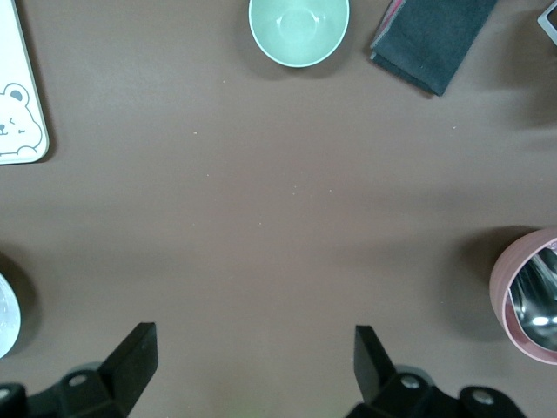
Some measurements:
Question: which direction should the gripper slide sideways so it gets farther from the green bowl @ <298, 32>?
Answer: Left.

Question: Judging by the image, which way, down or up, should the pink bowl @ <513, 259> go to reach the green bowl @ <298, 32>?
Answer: Up.

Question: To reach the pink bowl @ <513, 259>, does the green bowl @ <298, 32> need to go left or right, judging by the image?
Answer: Right.

